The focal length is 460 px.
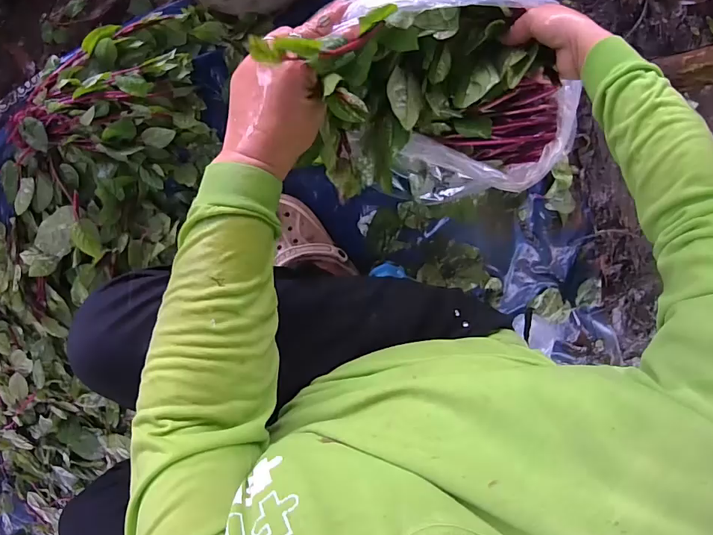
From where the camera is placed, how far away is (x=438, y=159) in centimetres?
48.0

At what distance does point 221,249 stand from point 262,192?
2.05 inches

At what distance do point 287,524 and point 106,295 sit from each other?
0.861 ft

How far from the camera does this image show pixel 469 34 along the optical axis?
1.435ft

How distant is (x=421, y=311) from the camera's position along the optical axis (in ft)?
1.45

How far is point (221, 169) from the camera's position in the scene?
0.33 m

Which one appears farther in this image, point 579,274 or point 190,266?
point 579,274

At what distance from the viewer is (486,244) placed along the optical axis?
30.83 inches

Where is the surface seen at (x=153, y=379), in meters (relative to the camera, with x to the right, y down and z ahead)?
(-0.138, 0.082, 0.292)

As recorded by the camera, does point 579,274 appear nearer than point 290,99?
No

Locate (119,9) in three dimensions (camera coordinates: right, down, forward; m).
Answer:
(-0.431, -0.467, 0.659)

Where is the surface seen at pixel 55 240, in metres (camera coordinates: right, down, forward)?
(-0.541, -0.034, 0.699)

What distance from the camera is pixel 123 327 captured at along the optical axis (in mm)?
355

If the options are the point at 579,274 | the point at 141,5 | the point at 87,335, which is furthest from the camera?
the point at 579,274

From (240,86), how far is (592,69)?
1.085 feet

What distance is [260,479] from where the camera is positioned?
0.27 metres

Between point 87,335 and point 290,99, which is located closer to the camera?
point 290,99

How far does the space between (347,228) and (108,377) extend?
0.49 metres

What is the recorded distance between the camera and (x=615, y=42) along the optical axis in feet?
1.13

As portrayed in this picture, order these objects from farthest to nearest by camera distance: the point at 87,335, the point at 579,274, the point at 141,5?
the point at 579,274
the point at 141,5
the point at 87,335

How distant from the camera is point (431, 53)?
43.1cm

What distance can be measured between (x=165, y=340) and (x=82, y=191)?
1.936 feet

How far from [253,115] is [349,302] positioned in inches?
7.67
